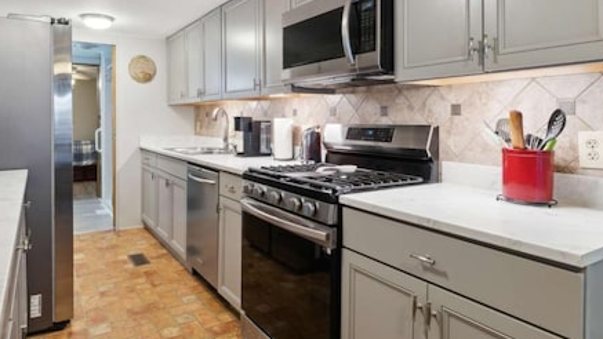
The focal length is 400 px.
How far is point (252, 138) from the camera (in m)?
3.205
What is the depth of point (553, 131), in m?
1.354
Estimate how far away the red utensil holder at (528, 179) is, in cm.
134.1
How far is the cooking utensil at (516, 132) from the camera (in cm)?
138.5
